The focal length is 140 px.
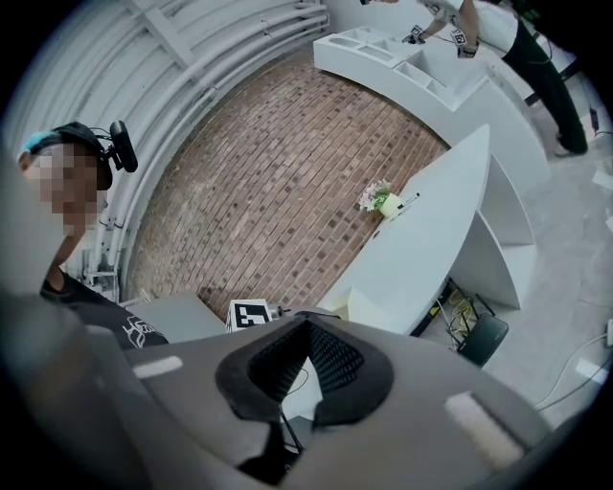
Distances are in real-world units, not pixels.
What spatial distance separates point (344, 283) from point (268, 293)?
1.576 ft

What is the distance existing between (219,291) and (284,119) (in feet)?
4.343

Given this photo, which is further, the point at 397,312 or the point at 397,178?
the point at 397,178

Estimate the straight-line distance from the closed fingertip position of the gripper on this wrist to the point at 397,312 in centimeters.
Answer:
28.4

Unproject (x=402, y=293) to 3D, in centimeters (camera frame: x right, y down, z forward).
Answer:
(22.7, 11.8, 30.0)

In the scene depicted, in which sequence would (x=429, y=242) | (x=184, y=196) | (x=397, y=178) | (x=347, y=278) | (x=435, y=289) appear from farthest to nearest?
(x=184, y=196) → (x=397, y=178) → (x=347, y=278) → (x=429, y=242) → (x=435, y=289)

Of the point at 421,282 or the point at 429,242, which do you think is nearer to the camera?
the point at 421,282

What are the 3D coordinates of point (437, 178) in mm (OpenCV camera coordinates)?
(519, -262, 436)

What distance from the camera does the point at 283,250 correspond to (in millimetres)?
867

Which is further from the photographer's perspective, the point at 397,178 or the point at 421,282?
the point at 397,178

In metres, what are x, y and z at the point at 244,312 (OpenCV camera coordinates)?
(-0.090, 0.098, 0.187)

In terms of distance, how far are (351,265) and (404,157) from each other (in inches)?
33.10

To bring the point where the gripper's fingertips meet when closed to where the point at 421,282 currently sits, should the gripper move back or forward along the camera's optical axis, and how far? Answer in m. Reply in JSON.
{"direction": "forward", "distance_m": 0.157}

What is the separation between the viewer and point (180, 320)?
23.47 inches

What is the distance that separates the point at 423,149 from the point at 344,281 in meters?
1.132

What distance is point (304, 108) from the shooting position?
2.780 ft

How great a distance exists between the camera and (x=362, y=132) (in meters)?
0.825

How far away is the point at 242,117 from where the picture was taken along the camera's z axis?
88.1 cm

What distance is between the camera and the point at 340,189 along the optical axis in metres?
0.840

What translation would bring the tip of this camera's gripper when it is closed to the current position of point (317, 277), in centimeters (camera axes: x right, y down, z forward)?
(6.7, 14.7, 74.8)

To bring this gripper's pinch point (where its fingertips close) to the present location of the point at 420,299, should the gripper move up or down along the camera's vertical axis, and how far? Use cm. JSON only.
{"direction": "down", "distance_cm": 6.0}

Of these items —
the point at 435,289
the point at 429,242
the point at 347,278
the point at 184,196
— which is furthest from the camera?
the point at 184,196

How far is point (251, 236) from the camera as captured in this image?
88.1cm

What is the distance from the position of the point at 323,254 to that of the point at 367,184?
0.515 metres

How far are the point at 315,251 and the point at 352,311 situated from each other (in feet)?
1.967

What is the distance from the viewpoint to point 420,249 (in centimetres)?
33.4

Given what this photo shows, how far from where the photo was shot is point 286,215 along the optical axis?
86.3 cm
